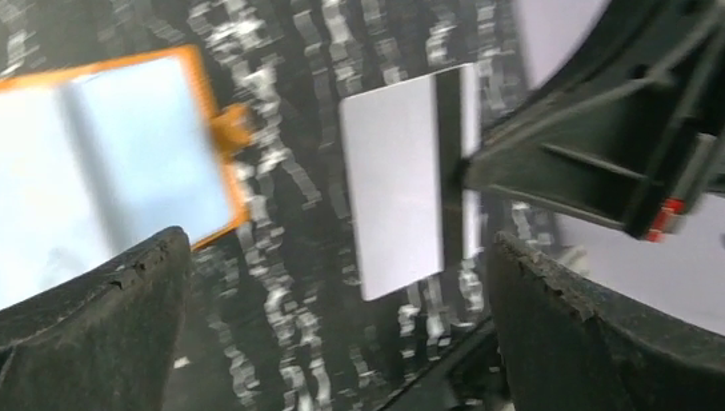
Seen from the camera, which is farther off, the spot at (689, 195) or the spot at (236, 163)?
=> spot at (236, 163)
Would you say the spot at (408, 316) is behind the spot at (612, 314), depth-wise, from the camera's view? (yes/no)
=> Yes.
Distance from camera to the spot at (644, 128): does it exceed 200 mm? (yes/no)
=> Yes.
Guess how far the spot at (365, 151) is from the lens. Answer in mm. Just the number.
=> 194
Could you estimate how far the spot at (712, 128) is from the camera, in mm? Just the number.
=> 234
For the log: distance between the spot at (408, 316) and the spot at (689, 195), in mm? Just the number.
=> 264
